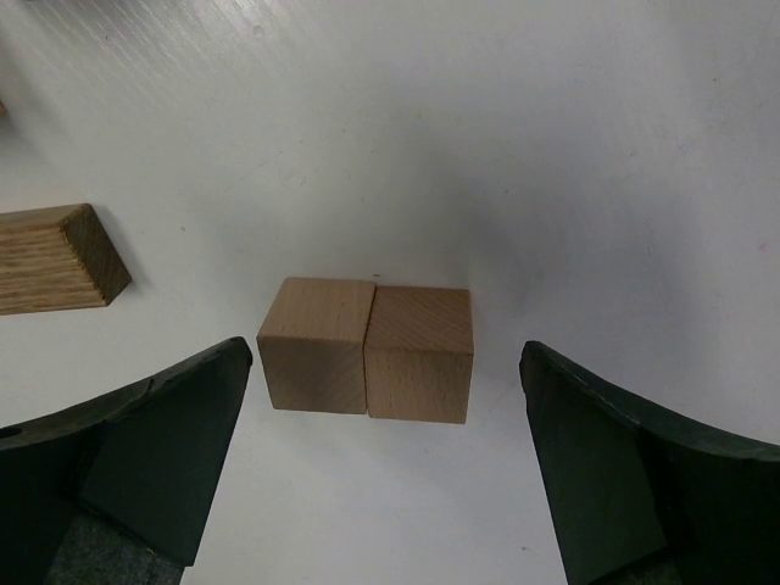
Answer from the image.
From the middle of the image, which direction, left or right, should a sideways sweep go so that it reaches the border having never met the wood block at (x=61, y=262)?
right
In the camera's view, which way, left or right, should the wood block at (x=61, y=262) be pushed to move it toward the gripper?
right
